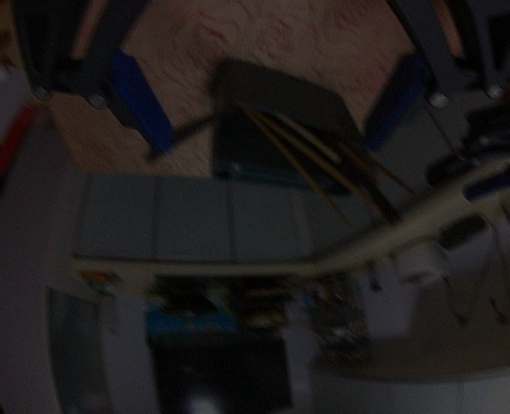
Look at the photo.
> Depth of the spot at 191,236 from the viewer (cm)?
approximately 104.5 centimetres
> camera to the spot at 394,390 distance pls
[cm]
approximately 74.3 centimetres
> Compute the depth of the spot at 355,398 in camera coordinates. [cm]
approximately 95.4 centimetres
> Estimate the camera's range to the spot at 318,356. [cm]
approximately 146.1 centimetres
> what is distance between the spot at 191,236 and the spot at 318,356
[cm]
approximately 130.3 centimetres
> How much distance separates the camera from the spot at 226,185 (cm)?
approximately 124.0 centimetres
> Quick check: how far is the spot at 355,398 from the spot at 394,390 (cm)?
approximately 31.8 centimetres
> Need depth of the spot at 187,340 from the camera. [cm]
approximately 127.6 centimetres
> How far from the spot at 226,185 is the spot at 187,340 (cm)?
approximately 98.9 centimetres
